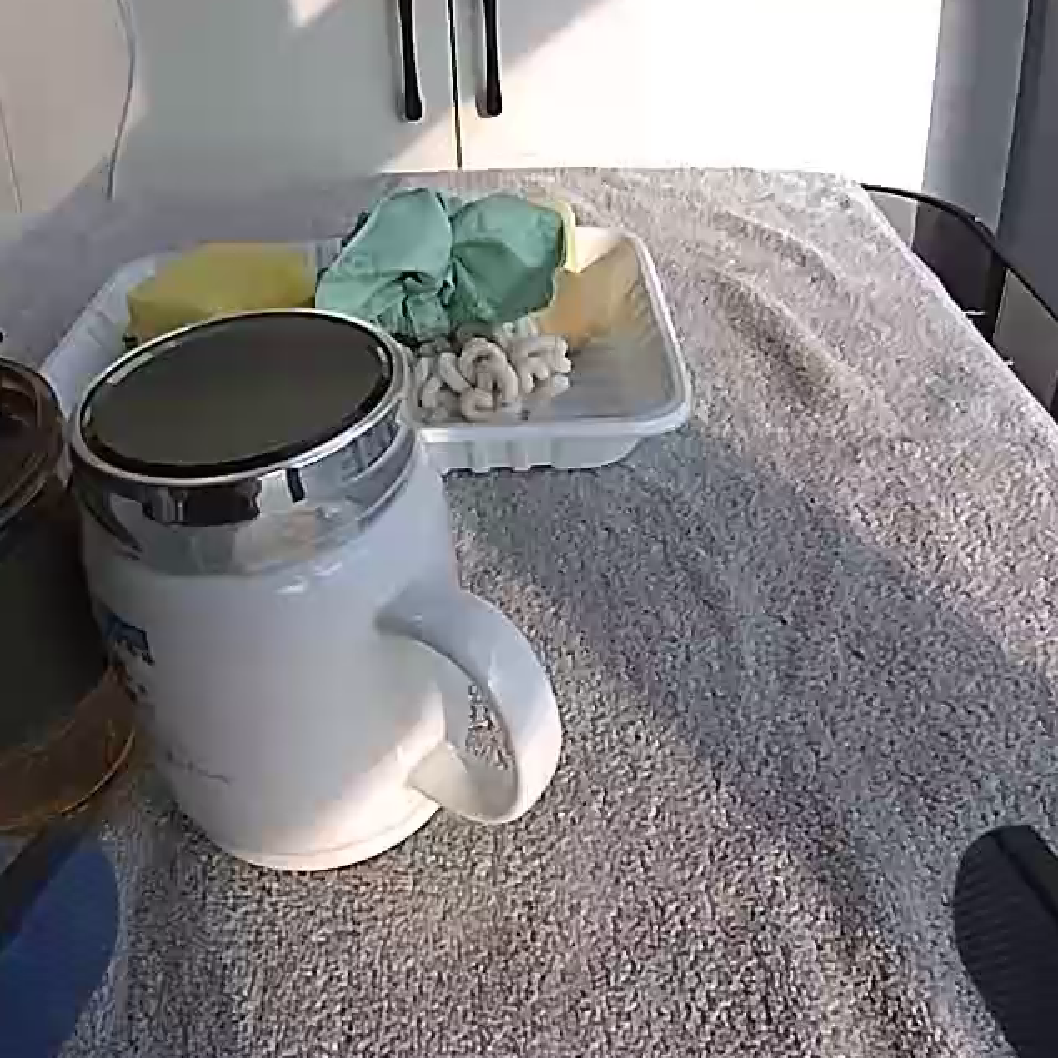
Someone ordered these by distance from the lens, farthest first: the yellow sponge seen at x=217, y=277, then the white mug. Is that correct or wrong? Answer in JSON. Answer: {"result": "correct"}
Would lifting the white mug straight up in the picture leave it on the right side of the image? Answer in JSON. Answer: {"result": "no"}
To make the white mug as far from the camera as the yellow sponge, which way would the white mug need to move, toward the camera or away from the camera? Answer in JSON. Answer: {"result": "away from the camera"}
